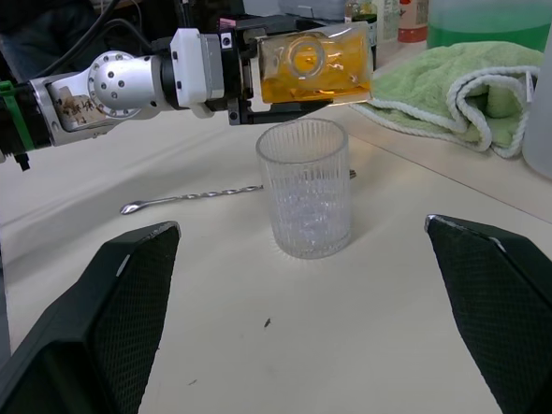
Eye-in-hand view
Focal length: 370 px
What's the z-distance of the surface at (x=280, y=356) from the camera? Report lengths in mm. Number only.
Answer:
239
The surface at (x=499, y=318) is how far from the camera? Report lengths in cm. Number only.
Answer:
7.4
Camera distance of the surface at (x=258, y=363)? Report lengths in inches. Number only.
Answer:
9.4
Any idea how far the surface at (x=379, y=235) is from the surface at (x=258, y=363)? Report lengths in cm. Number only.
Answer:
14.6
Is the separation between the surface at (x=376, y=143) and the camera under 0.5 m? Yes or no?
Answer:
Yes.
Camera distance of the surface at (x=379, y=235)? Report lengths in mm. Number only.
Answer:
312
